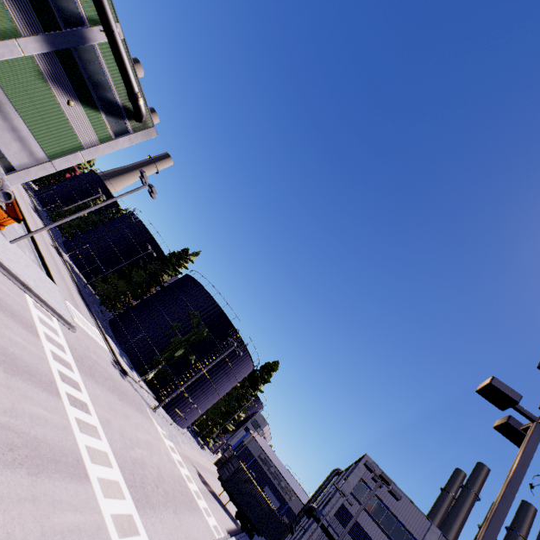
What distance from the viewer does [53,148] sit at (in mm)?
24277

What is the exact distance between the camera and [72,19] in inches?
826

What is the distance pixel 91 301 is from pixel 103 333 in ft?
29.0

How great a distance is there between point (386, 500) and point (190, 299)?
3202 centimetres

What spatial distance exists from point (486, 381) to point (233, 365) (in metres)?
33.5

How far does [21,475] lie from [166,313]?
29.3m

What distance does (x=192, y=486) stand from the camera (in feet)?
74.3

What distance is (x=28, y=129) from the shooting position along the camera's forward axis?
73.9 feet

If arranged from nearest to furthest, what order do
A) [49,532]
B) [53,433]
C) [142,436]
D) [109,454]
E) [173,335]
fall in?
1. [49,532]
2. [53,433]
3. [109,454]
4. [142,436]
5. [173,335]

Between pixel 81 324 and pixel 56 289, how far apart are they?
138 inches

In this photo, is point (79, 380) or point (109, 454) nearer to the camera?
point (109, 454)

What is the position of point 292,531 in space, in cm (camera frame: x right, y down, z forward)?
(365, 4266, 4463)

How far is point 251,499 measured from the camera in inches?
1163

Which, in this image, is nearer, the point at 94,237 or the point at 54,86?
the point at 54,86

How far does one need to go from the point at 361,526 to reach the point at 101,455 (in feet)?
97.8

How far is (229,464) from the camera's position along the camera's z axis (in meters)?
29.2

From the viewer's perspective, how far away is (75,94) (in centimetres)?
2329

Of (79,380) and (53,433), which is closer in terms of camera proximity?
(53,433)

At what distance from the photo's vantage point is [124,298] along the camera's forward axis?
4122 cm

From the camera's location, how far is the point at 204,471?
31.7 meters

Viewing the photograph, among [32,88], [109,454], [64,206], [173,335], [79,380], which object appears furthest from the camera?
[64,206]

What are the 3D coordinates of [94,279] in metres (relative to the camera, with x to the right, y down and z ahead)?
(-25.08, 1.33, 39.37)

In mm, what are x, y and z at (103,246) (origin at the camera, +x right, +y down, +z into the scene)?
(-27493, -3853, 45413)
